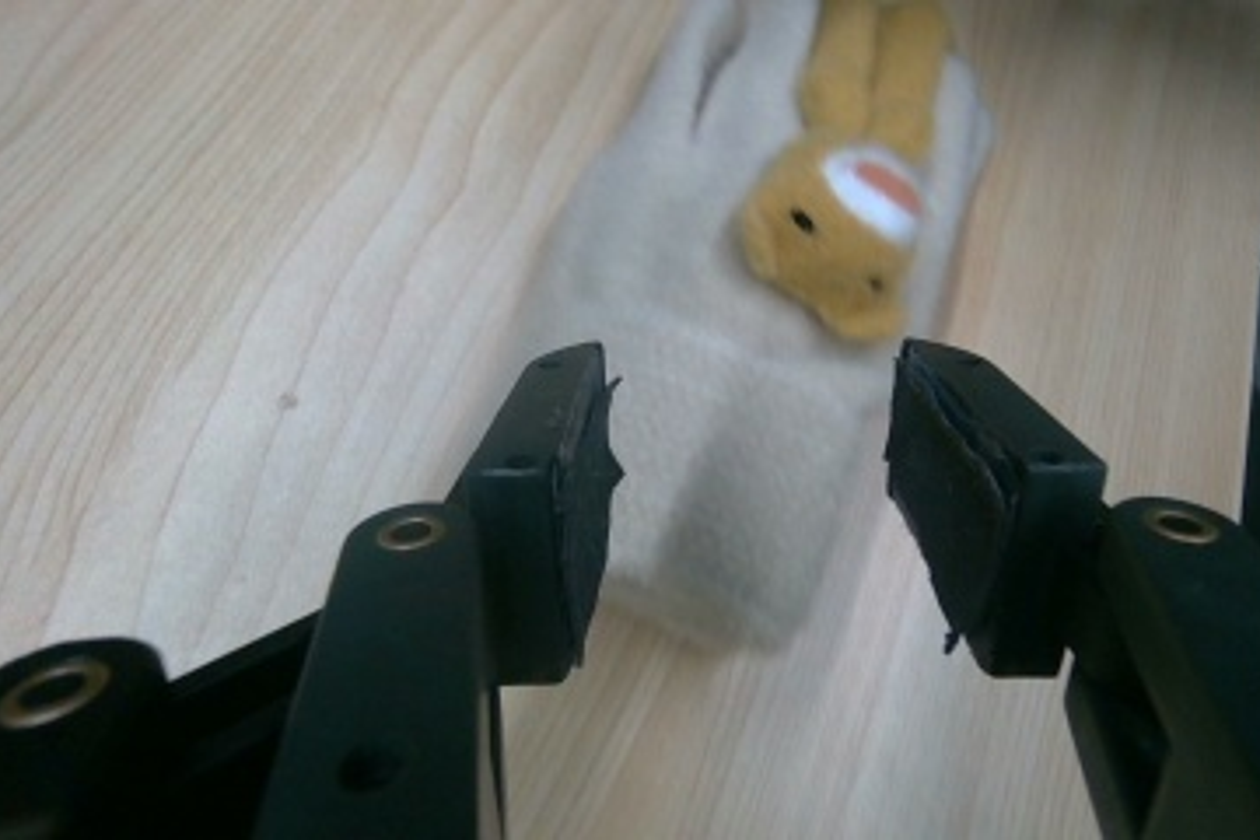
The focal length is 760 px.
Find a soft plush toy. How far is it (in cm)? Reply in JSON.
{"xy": [831, 218], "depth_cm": 14.7}
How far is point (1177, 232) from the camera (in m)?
0.236
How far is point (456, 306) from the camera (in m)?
0.191
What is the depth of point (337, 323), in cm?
18.4
